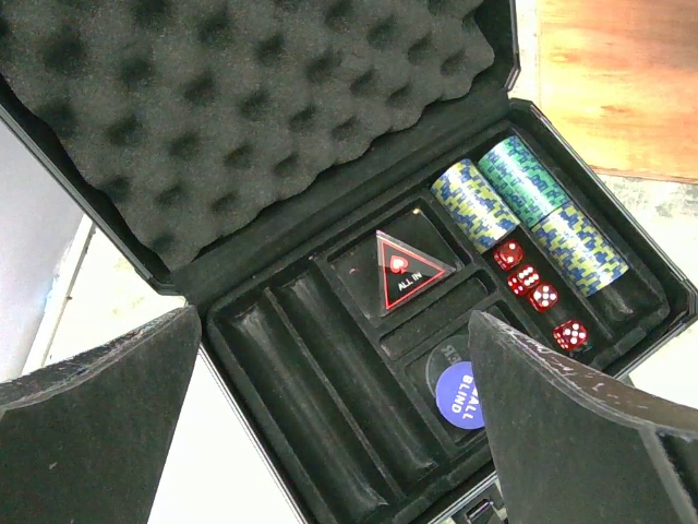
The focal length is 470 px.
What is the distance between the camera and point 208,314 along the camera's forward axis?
1.104ft

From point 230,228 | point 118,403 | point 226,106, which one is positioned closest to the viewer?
point 118,403

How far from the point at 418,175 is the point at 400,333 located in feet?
0.407

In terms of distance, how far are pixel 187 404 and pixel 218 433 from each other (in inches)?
1.32

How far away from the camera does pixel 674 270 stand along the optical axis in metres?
0.341

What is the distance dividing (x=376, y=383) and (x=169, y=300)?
0.593ft

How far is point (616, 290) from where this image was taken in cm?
36.4

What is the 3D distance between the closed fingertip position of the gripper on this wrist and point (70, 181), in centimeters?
19.7

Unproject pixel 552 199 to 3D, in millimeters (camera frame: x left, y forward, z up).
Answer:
(-156, 360, 48)

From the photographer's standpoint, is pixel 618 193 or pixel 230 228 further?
pixel 618 193

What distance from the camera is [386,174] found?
1.158 feet

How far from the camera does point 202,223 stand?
0.322m

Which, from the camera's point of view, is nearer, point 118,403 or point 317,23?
point 118,403

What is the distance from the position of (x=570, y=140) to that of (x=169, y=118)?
13.01 inches

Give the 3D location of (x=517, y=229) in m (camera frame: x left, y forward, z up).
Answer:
(-0.134, 0.373, 0.026)

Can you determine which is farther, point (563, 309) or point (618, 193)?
point (618, 193)

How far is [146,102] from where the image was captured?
26.8 centimetres

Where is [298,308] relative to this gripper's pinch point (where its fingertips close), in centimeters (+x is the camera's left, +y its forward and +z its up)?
(3.4, 21.7, -1.8)

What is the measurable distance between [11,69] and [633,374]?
45.3cm

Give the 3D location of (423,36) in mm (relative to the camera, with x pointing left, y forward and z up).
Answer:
(-53, 331, 159)

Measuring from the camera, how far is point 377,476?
0.325 m

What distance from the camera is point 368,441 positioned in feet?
1.085

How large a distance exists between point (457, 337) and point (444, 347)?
0.013 metres

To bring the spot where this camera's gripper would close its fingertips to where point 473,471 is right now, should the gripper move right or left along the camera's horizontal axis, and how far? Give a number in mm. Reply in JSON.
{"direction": "right", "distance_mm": 90}

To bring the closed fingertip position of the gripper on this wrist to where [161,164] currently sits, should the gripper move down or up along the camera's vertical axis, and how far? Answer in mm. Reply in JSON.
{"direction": "up", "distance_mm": 78}

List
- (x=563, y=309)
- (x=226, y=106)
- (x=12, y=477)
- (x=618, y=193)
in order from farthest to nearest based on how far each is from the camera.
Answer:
1. (x=618, y=193)
2. (x=563, y=309)
3. (x=226, y=106)
4. (x=12, y=477)

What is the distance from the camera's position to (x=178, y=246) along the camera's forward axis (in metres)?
0.321
